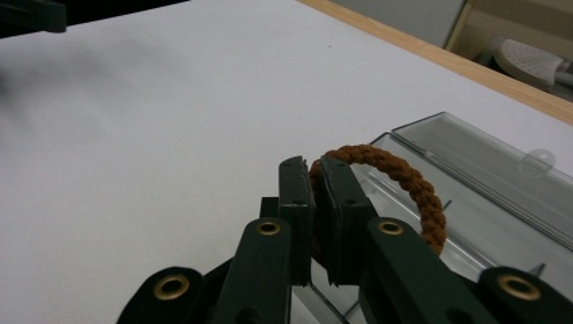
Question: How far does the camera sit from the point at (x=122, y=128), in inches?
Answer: 10.6 inches

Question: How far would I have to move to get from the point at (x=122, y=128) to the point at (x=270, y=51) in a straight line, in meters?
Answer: 0.206 meters

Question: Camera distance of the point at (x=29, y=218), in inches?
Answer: 8.0 inches

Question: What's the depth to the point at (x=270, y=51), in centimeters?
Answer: 38.2 centimeters

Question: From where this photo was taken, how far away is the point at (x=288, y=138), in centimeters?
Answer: 27.0 centimeters

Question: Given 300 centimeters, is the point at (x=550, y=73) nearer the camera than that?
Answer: Yes

